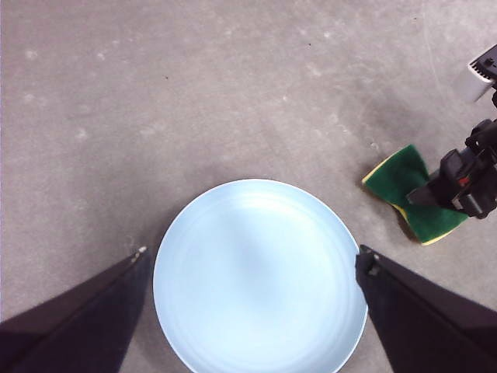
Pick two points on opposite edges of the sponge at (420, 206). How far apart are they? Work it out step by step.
Physical size ~ 10.5 cm
Edge pixels: (385, 160), (443, 236)
Apparent size = sqrt((443 - 385)**2 + (236 - 160)**2) = 96 px
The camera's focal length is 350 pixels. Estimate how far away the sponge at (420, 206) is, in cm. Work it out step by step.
Depth = focal length * physical size / apparent size = 350 * 10.5 / 96 = 38.3 cm
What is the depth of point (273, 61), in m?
0.514
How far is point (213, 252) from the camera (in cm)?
35.5
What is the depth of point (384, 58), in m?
0.559
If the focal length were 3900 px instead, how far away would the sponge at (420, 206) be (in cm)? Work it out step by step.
Depth = focal length * physical size / apparent size = 3900 * 10.5 / 96 = 426.6 cm
